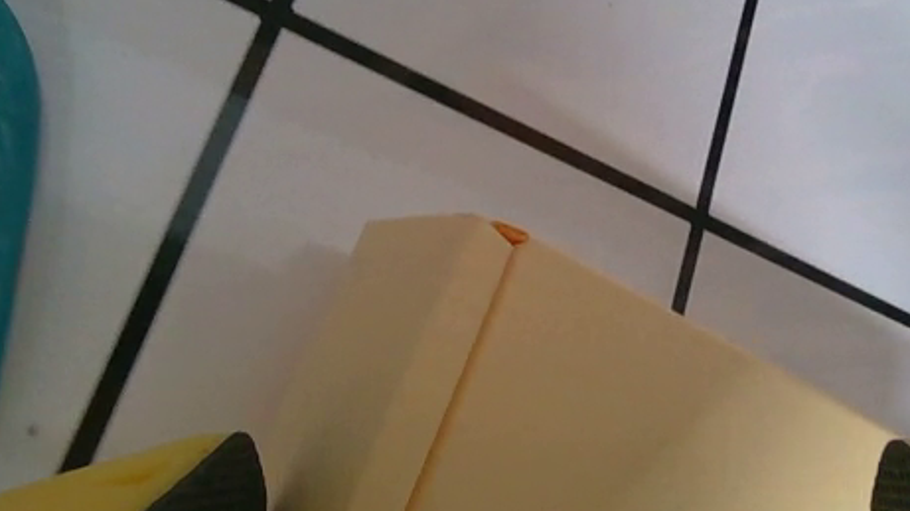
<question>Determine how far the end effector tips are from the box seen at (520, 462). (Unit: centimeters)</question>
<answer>0.6</answer>
